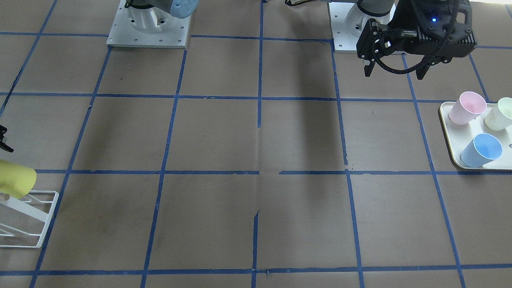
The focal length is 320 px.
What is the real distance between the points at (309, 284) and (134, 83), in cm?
75.5
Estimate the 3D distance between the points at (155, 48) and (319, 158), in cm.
64.0
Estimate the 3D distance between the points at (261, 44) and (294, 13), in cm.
18.2
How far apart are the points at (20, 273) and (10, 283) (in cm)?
2.2
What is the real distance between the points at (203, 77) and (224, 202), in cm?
40.8
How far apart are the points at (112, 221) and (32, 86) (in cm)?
51.2
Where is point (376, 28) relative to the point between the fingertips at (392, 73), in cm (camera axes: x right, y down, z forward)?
-5.3, -5.1, -9.0
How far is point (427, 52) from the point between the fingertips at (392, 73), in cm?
16.8
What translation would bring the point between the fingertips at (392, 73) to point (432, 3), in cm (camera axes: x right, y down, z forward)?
-0.3, -6.2, -16.0
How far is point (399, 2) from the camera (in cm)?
44.9
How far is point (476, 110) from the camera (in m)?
0.91
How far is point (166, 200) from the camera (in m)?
0.80
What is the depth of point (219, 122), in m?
0.92
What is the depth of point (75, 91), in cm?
94.8
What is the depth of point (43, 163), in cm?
83.6
